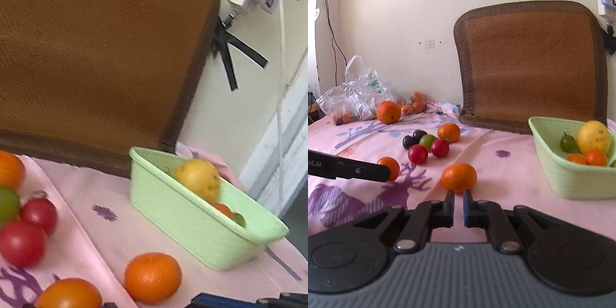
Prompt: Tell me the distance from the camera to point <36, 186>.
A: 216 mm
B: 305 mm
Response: B: 305 mm

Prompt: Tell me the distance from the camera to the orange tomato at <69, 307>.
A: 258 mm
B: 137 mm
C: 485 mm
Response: B: 137 mm

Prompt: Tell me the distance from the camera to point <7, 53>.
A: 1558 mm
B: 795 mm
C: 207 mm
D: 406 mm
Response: D: 406 mm

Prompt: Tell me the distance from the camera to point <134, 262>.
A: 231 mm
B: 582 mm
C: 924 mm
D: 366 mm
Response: A: 231 mm

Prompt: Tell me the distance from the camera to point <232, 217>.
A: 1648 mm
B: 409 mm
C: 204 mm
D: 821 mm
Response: B: 409 mm

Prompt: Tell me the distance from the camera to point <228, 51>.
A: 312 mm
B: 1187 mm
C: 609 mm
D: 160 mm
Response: C: 609 mm

